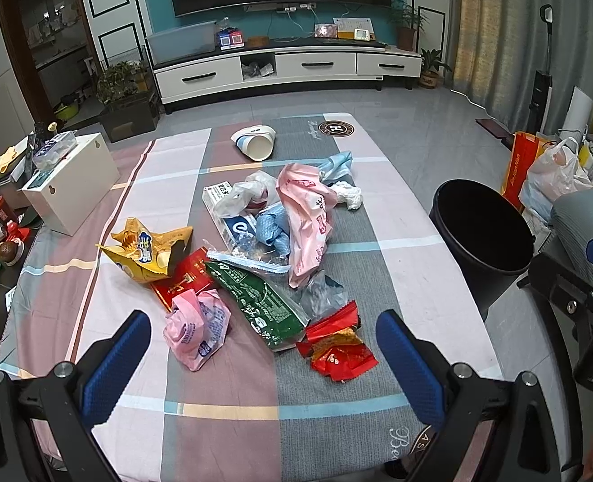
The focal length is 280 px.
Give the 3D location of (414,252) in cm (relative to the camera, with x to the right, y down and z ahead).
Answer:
(16.8, 1.7, 36.9)

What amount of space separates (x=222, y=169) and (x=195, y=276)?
0.252 metres

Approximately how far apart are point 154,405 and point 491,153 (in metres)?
1.934

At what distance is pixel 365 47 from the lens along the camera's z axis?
5.326 ft

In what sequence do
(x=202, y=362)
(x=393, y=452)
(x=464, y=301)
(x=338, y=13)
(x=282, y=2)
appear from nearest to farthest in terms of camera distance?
1. (x=393, y=452)
2. (x=202, y=362)
3. (x=464, y=301)
4. (x=282, y=2)
5. (x=338, y=13)

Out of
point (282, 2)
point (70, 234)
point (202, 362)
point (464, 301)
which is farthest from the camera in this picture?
point (282, 2)

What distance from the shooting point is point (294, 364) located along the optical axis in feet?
0.900

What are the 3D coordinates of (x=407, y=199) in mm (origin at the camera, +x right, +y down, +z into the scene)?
(190, -69, 440)

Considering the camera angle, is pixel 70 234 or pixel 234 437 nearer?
pixel 234 437

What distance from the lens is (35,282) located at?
0.318 m

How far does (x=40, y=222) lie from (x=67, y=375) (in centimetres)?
61.7

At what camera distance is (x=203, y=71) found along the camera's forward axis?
1.540 m

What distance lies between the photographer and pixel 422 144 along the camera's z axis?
53.75 inches

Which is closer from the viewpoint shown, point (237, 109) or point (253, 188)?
point (253, 188)

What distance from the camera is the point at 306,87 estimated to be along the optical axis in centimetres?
183.3

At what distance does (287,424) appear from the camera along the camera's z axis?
0.232 m

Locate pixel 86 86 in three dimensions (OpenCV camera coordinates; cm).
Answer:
(-262.6, -201.0, 235.4)

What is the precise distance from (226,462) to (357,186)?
438 mm

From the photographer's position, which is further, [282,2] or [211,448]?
[282,2]

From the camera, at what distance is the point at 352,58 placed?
65.82 inches

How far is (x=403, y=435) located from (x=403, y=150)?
135.2 cm

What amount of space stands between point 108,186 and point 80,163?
0.310 feet

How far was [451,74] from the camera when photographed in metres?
2.009
